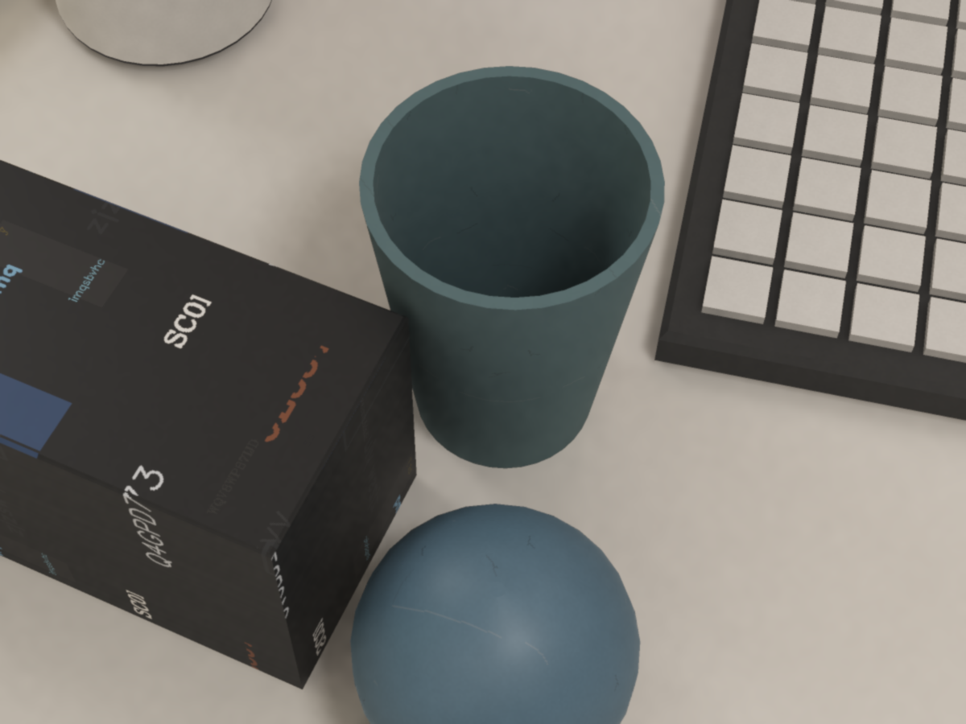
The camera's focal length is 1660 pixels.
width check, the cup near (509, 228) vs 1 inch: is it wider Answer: yes
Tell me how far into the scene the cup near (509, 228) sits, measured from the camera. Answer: That's 16.2 inches.
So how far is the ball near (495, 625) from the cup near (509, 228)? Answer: The distance is about 4.6 inches.
